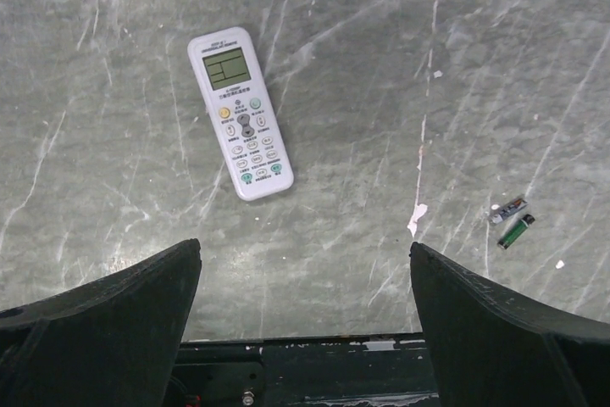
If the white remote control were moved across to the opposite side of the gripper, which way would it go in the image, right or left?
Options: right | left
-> right
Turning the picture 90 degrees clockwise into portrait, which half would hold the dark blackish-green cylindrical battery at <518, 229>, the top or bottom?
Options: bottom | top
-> bottom
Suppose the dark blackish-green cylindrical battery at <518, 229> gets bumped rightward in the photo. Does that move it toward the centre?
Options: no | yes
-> no
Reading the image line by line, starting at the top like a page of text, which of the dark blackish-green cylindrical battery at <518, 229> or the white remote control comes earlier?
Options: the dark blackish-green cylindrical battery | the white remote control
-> the white remote control
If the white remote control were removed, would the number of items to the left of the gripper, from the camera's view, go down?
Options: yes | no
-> yes
